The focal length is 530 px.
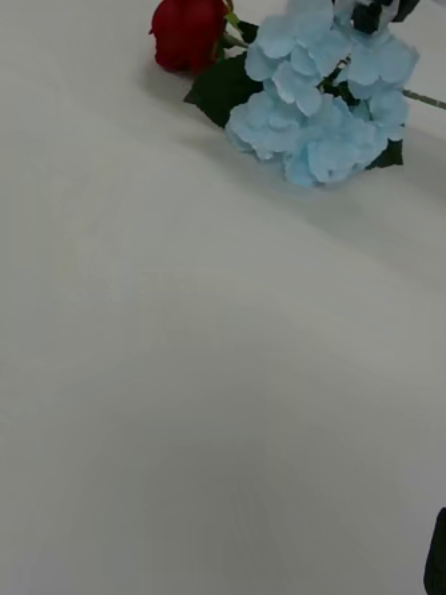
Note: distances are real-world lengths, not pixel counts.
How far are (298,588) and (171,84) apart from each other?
405 mm

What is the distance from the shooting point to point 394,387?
410mm

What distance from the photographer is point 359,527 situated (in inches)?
14.11

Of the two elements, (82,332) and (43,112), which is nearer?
(82,332)

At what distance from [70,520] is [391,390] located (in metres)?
0.247

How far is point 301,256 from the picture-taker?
16.97 inches

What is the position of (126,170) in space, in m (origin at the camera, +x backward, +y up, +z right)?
(-0.410, 0.102, -0.077)

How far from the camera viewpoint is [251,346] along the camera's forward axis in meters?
0.385

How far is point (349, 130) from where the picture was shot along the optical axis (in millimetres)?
431

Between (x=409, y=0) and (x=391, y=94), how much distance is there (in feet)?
0.227

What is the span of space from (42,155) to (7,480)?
0.234 metres

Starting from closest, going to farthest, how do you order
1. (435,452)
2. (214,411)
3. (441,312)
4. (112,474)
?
(112,474), (214,411), (435,452), (441,312)

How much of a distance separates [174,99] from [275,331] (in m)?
0.227

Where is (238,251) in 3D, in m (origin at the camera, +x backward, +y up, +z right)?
(-0.414, 0.037, 0.012)

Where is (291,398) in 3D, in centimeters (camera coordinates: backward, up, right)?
(-37.9, -7.1, 4.8)

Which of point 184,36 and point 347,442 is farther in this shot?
point 184,36

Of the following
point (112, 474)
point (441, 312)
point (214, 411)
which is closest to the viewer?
point (112, 474)

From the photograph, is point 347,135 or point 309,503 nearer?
point 309,503

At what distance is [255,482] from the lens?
34.7 cm

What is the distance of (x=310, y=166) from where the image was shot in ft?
1.452

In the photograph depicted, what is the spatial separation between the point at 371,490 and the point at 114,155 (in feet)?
1.031

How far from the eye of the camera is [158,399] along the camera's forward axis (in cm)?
34.8

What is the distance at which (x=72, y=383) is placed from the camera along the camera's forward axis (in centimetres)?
33.4
